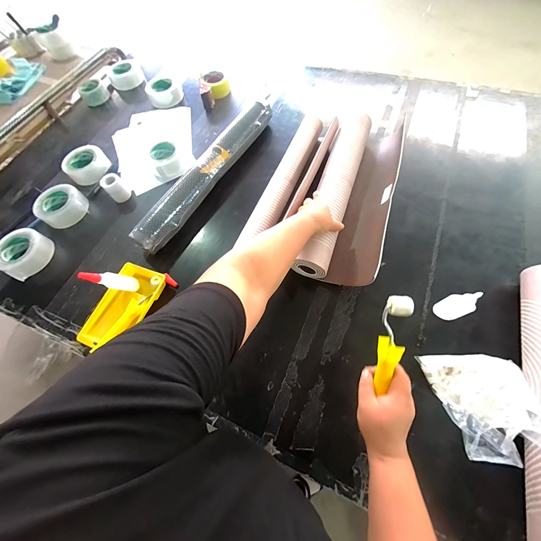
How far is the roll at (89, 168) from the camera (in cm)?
80.8
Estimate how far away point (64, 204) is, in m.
0.714
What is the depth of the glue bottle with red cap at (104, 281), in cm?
56.6
